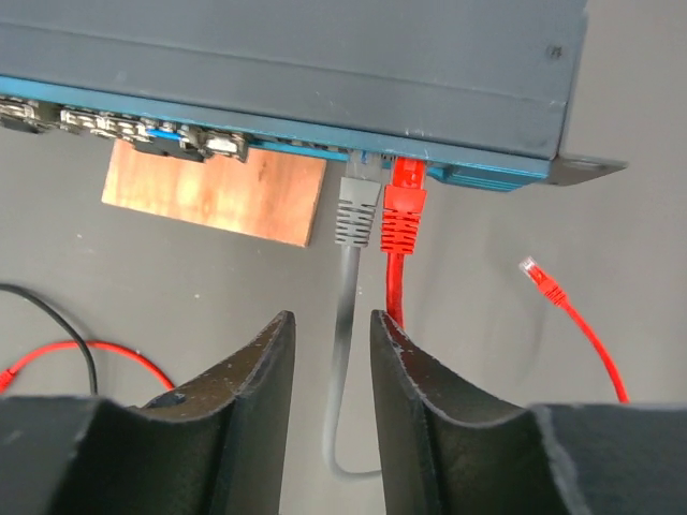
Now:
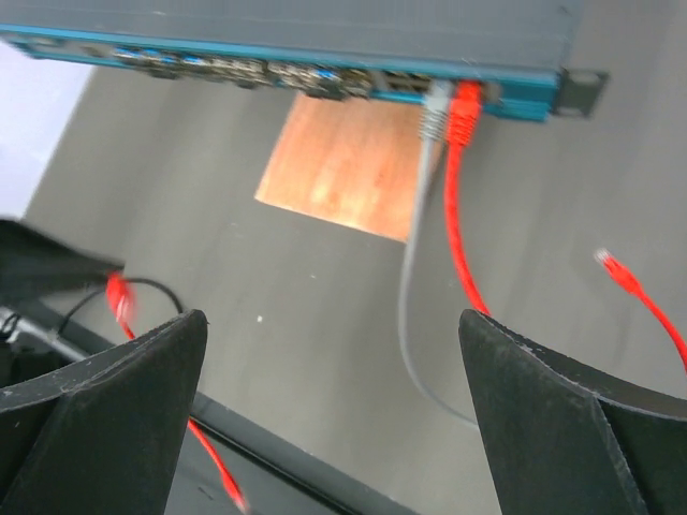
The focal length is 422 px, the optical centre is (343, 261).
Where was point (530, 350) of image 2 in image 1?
on the gripper
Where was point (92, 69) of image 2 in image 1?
out of view
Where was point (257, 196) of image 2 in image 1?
[105, 198]
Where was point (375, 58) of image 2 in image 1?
[258, 117]
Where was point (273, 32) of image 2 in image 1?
[53, 52]
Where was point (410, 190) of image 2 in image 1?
[302, 183]
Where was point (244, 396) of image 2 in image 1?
hidden
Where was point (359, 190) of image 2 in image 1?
[238, 185]
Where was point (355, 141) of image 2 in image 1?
hidden
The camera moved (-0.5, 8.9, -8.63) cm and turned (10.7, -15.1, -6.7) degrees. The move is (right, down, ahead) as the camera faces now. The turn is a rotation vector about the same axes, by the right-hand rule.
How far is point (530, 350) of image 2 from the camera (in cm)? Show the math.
In image 1: it moves with the camera, so can't triangulate
Depth by eye ≈ 10.4 cm
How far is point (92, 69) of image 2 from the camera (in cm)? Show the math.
In image 1: out of view, so can't triangulate
Depth by eye ≈ 79.2 cm
